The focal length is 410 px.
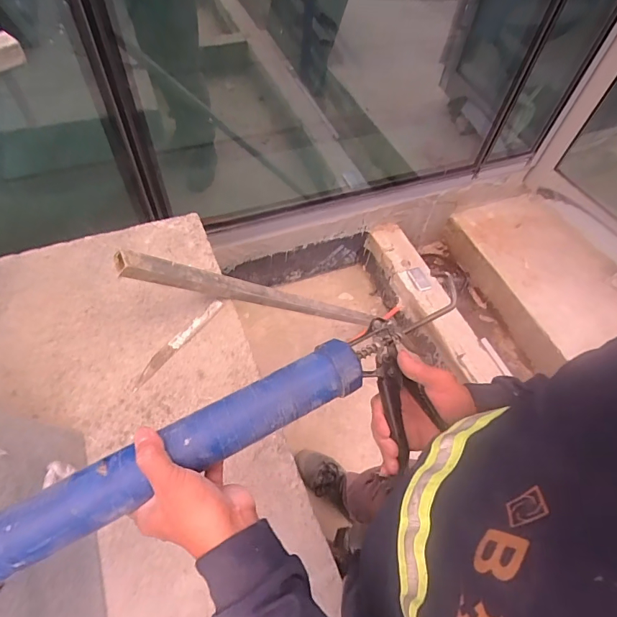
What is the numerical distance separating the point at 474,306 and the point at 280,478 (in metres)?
1.451

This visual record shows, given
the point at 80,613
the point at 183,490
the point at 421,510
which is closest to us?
the point at 421,510

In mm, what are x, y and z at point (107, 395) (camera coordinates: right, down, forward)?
(-350, 152, 709)

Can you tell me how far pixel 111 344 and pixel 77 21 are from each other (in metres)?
0.629

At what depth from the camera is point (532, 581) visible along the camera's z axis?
186 mm

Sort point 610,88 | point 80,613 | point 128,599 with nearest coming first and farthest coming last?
1. point 80,613
2. point 128,599
3. point 610,88

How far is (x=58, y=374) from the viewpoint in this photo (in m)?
0.728

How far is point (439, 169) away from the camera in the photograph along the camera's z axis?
1583mm

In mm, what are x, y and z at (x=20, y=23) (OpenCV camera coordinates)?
(-960, -951, 1355)

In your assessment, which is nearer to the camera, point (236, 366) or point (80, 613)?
point (80, 613)

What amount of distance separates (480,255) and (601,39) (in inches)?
32.46

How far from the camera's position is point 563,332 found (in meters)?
1.607

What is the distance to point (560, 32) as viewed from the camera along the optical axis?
1308mm

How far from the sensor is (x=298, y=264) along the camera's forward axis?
1707 mm

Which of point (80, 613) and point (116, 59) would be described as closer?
point (80, 613)

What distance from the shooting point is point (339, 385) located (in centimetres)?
40.5

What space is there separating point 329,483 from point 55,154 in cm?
144.7

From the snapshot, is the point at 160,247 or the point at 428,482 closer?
the point at 428,482

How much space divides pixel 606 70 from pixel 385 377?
1.661 m

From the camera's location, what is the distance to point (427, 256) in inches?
77.29

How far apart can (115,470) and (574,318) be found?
181.6 centimetres

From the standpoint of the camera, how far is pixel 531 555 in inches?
7.68

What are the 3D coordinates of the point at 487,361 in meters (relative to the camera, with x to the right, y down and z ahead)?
(0.605, 0.178, 1.370)
